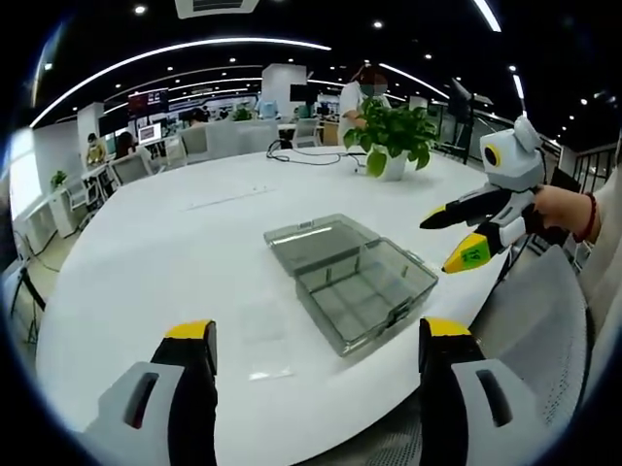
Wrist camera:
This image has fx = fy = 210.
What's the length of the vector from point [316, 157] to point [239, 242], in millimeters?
730 mm.
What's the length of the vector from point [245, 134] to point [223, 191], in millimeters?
660 mm.
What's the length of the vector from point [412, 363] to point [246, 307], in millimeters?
221 mm.
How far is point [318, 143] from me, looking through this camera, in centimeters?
353.5 cm.
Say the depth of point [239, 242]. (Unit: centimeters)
36.8 cm.
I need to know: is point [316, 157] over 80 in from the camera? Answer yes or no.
No.
